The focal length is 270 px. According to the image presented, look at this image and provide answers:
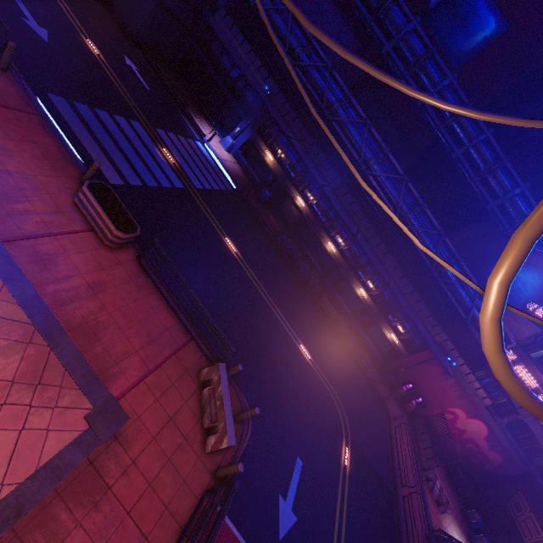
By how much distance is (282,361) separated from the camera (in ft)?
46.8

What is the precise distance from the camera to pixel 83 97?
510 inches

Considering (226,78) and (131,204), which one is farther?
(226,78)

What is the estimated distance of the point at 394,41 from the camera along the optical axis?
69.3ft

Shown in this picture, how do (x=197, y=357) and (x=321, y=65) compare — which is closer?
(x=197, y=357)

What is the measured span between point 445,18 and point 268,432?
4008cm

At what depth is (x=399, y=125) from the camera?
30719 millimetres

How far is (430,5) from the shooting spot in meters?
26.8

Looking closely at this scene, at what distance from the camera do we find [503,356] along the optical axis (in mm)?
2969

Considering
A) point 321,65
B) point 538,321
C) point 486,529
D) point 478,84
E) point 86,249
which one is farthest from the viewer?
point 478,84

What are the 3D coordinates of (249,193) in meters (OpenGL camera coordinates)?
(-1.86, 6.51, -22.52)

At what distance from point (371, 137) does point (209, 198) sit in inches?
540

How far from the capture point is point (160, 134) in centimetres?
1709

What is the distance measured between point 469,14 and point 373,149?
2019 cm

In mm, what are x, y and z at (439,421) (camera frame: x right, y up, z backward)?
(14812, -13238, -24000)

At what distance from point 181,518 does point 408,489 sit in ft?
56.7

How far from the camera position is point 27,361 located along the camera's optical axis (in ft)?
19.9

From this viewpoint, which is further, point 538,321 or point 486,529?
point 486,529

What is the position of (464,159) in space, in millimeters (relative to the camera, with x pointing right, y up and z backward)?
(15330, 8928, -21562)

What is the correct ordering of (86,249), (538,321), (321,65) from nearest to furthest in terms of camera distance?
(538,321) → (86,249) → (321,65)

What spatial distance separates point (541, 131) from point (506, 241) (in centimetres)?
1083

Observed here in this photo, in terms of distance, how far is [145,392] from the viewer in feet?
25.4

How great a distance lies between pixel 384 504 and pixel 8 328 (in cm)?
1867
